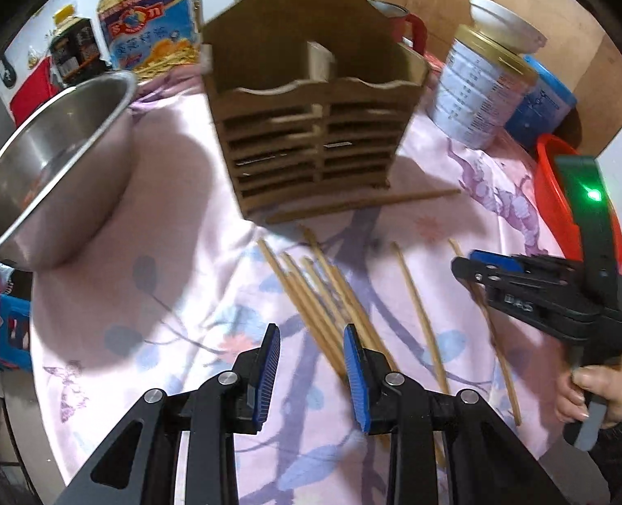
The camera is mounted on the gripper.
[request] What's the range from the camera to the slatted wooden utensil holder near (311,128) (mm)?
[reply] approximately 157 millimetres
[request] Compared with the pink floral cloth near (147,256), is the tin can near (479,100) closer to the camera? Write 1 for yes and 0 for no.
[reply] 0
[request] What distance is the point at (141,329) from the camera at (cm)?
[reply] approximately 16.6 centimetres
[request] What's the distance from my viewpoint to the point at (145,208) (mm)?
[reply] approximately 213 millimetres
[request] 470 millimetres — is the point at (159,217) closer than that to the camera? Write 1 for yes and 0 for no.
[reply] 1
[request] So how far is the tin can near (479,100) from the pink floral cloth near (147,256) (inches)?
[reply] approximately 16.7 inches
